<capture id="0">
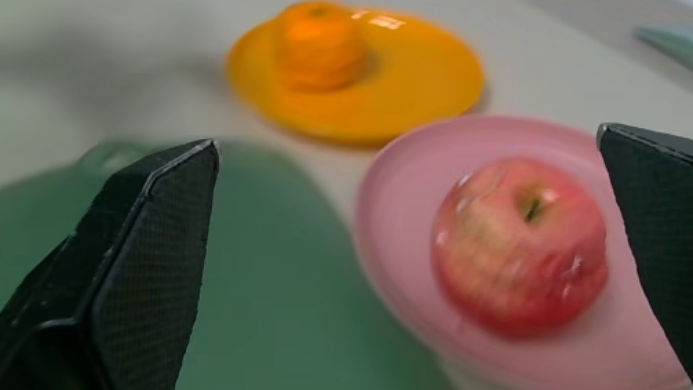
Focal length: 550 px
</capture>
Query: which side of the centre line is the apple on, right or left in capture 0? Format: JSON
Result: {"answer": "right"}
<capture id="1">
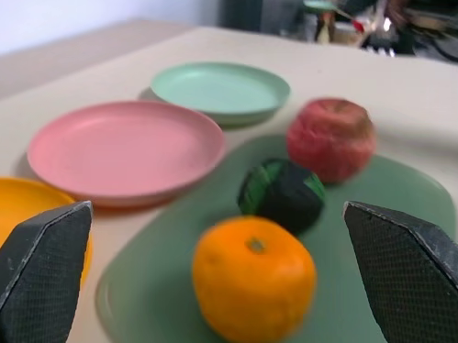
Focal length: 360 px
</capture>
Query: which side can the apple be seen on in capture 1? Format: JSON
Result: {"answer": "right"}
